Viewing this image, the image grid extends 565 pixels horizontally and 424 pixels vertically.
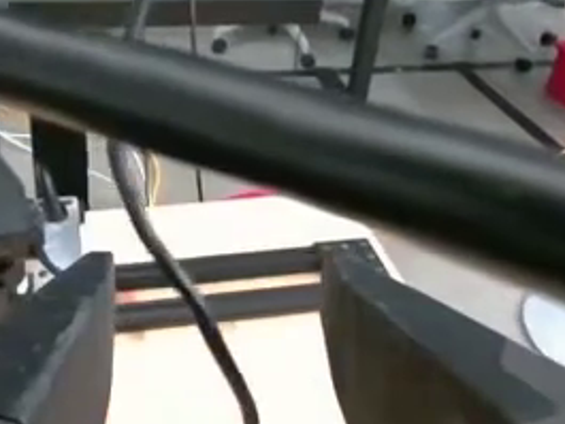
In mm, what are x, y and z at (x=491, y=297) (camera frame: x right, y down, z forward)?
(543, 223, 1982)

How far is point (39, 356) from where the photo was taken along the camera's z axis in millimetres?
68

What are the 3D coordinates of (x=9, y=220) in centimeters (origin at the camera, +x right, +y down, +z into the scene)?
(-21.4, 0.8, 51.5)

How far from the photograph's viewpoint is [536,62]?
10.566 ft

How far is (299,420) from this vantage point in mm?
588

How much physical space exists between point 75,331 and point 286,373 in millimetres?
565

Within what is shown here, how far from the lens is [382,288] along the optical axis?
0.301ft

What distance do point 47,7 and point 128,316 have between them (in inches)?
14.70

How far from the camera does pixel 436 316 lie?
8.4 centimetres

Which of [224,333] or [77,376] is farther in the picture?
[224,333]

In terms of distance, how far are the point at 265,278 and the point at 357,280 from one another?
621mm

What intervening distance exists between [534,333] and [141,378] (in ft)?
4.75

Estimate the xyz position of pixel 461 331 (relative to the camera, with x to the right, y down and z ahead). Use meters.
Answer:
(0.019, 0.013, 0.081)

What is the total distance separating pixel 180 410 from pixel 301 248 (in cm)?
23.1

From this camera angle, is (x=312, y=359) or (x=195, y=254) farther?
(x=195, y=254)

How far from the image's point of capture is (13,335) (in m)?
0.07

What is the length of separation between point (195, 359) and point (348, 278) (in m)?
0.55

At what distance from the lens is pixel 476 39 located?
3.40 metres

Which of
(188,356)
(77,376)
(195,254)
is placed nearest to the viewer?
(77,376)

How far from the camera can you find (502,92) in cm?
301.7

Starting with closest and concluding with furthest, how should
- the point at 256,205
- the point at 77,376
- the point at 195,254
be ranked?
the point at 77,376
the point at 195,254
the point at 256,205

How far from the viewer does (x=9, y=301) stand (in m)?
0.58
